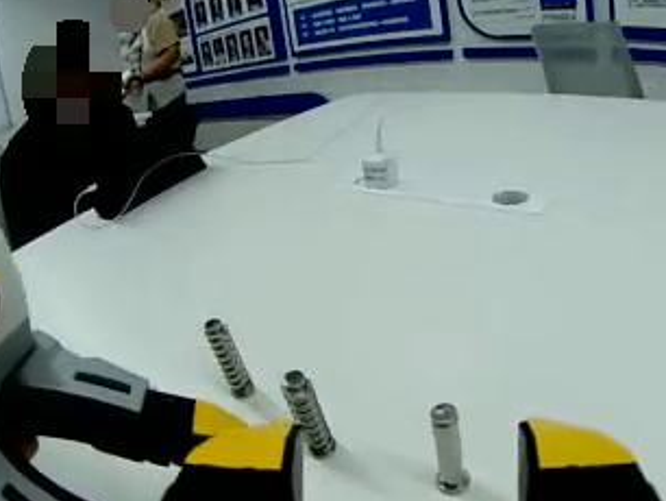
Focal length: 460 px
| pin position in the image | [449, 449] |
